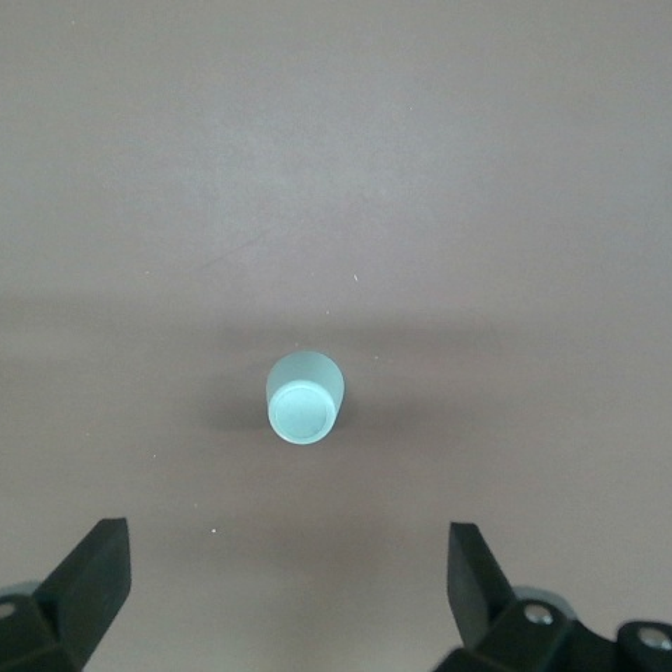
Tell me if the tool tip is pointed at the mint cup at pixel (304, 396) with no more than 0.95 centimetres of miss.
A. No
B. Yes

A

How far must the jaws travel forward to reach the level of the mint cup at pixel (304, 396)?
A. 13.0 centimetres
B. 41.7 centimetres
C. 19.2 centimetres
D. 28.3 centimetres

D

